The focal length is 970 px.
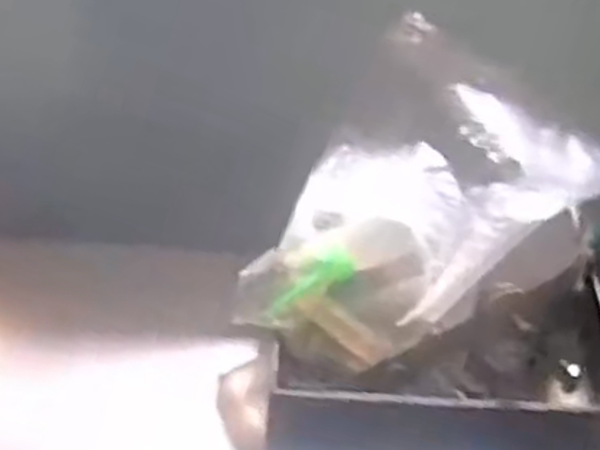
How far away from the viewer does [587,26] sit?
784 mm

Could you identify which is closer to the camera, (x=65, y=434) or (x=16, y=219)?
(x=65, y=434)

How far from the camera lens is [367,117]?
2.242ft

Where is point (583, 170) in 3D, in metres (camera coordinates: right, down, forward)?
(0.197, -0.038, 0.671)

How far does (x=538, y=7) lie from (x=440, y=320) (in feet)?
0.99

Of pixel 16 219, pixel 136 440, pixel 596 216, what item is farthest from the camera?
pixel 16 219

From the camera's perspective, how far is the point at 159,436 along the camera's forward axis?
1.989 feet

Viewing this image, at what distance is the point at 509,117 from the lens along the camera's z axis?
662 mm

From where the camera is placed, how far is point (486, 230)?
627 mm

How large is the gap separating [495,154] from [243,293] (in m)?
0.19

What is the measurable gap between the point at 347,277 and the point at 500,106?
0.533ft

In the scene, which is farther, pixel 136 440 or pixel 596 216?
pixel 596 216

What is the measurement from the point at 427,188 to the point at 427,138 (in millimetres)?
42

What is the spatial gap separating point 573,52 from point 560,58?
11mm

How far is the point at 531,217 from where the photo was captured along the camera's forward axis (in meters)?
0.63

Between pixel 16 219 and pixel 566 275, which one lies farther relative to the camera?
pixel 16 219

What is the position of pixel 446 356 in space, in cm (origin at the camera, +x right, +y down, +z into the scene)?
(9.4, 8.4, 61.9)

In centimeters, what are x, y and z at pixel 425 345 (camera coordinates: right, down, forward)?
(8.0, 7.6, 61.3)

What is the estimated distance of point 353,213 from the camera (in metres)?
0.64

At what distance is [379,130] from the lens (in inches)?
26.74

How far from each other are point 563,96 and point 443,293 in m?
0.28

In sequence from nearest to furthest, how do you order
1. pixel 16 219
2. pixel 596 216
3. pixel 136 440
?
pixel 136 440, pixel 596 216, pixel 16 219

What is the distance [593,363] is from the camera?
0.67 m
